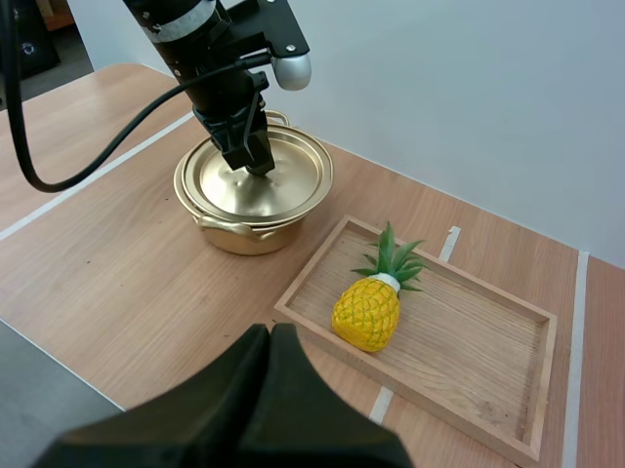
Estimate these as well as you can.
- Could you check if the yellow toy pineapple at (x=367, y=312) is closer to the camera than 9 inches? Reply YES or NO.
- NO.
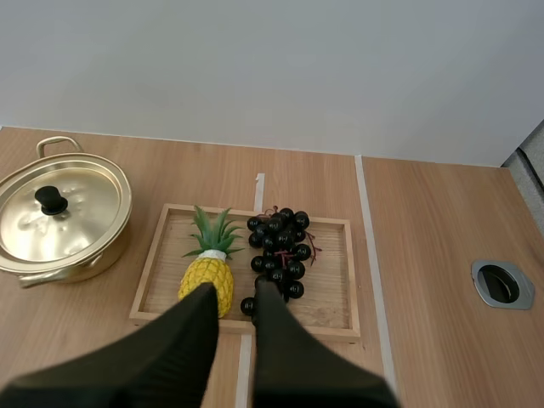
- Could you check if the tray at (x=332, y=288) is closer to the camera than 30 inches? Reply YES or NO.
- YES.
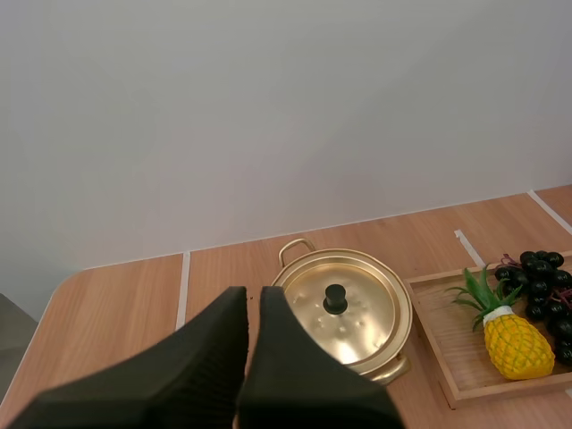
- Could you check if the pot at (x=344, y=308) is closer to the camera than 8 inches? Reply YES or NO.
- NO.
